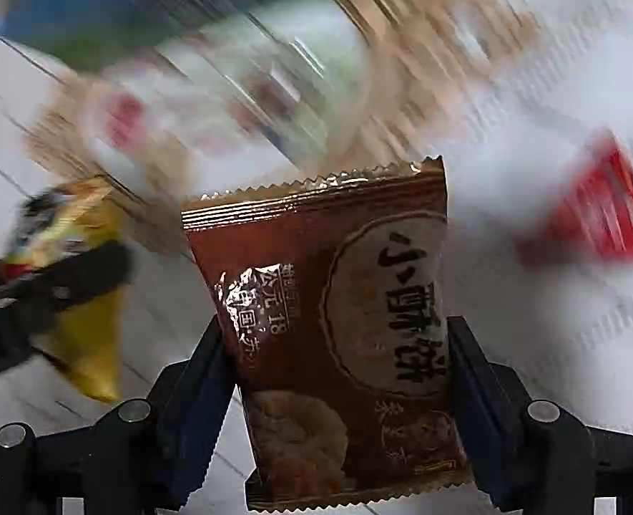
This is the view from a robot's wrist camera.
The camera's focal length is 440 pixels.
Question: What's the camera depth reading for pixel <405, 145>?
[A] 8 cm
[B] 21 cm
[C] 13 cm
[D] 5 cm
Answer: B

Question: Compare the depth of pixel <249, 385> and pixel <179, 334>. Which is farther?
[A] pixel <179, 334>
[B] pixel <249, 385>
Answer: A

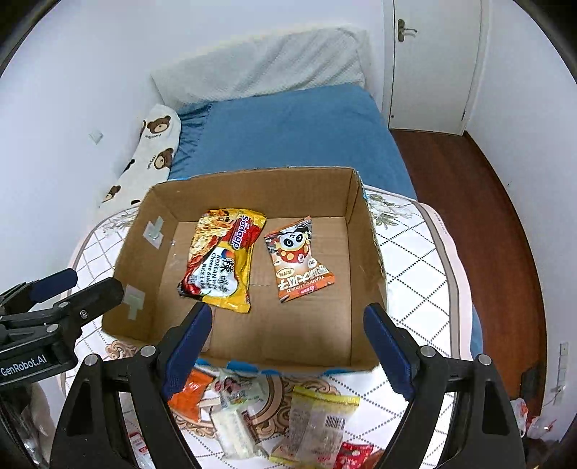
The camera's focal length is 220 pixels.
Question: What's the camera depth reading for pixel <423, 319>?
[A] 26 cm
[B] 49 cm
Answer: A

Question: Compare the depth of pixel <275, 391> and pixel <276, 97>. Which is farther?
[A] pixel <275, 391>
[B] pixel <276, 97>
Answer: B

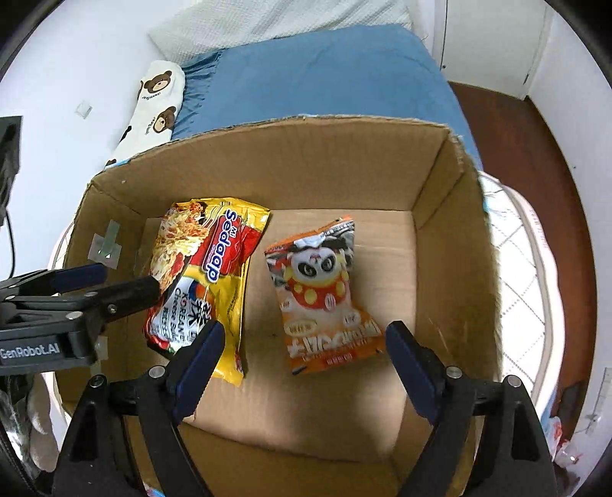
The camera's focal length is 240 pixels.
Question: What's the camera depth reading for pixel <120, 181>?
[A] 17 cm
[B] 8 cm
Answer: A

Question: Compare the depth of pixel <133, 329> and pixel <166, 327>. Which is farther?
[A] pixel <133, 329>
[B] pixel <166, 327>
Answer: A

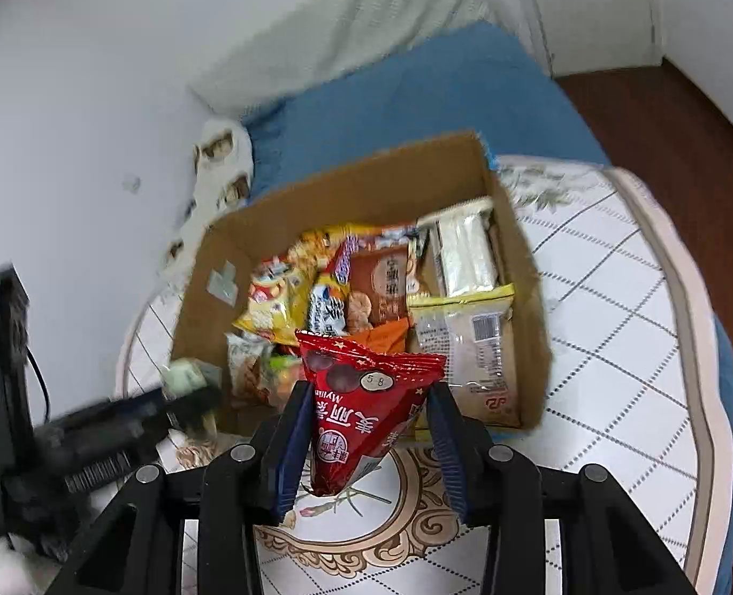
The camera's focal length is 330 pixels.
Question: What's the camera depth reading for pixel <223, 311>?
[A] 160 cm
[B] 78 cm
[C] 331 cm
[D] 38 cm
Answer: D

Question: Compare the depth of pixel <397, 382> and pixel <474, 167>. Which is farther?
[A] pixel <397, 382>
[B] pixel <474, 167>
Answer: B

